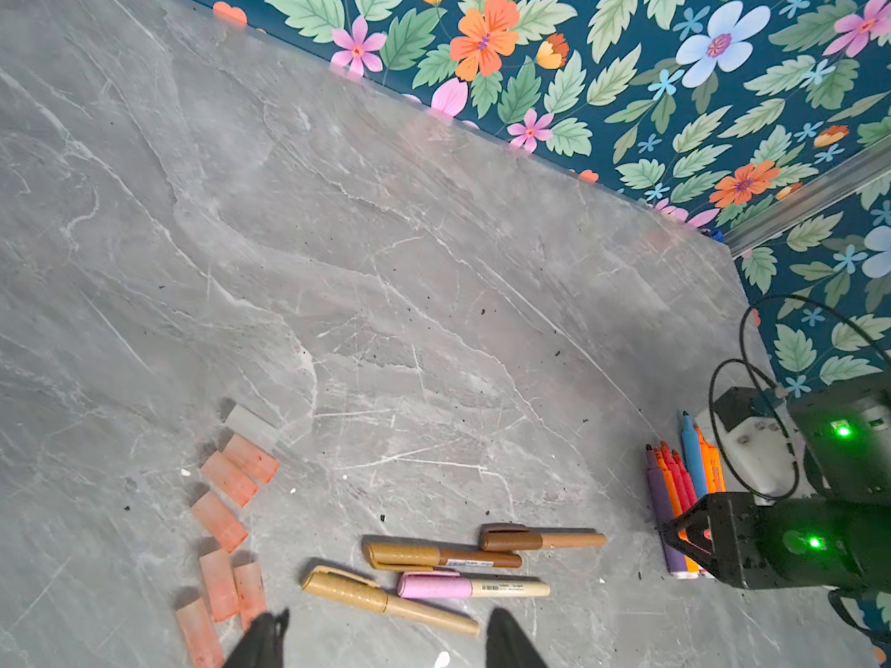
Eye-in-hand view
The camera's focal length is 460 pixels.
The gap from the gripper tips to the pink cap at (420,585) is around 9.6 in.
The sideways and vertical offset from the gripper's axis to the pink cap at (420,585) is 1.0 in right and 7.1 in down.
